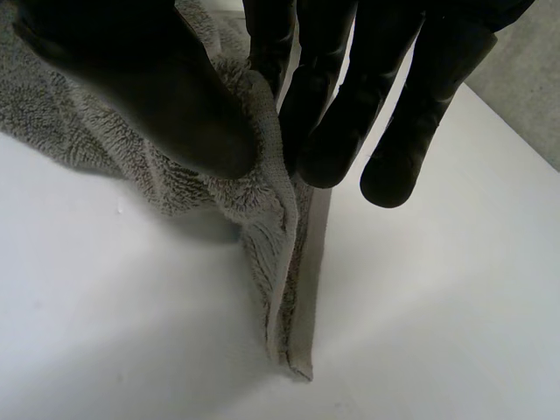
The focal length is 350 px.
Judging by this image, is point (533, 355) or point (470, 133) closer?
point (533, 355)

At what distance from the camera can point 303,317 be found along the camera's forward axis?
0.669 feet

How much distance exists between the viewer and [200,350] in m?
0.169

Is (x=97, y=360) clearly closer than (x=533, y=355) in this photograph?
Yes

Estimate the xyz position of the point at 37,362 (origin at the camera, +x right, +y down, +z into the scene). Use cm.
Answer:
(-9.9, 6.4, 14.1)

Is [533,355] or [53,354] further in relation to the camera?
[533,355]

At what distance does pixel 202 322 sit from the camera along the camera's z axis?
17.6 cm

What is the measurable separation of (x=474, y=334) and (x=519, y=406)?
4.9 cm

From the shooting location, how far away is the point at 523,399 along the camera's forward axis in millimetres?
236

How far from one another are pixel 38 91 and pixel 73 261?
0.353ft

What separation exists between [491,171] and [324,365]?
0.362 meters

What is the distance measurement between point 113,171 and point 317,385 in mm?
167

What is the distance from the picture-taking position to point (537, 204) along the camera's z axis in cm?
42.6

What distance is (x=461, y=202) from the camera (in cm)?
35.7

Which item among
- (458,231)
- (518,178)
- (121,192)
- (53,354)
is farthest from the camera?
(518,178)

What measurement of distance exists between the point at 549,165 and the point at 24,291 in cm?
64.5

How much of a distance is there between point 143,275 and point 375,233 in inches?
6.94

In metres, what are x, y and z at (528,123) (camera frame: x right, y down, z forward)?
(0.405, -0.134, 0.549)

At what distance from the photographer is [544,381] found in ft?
0.829

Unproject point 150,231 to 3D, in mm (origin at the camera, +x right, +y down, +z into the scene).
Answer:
(-71, 14, 193)

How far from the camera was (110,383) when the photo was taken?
0.147m

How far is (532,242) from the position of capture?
0.367 meters

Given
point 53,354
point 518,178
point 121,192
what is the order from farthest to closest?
1. point 518,178
2. point 121,192
3. point 53,354
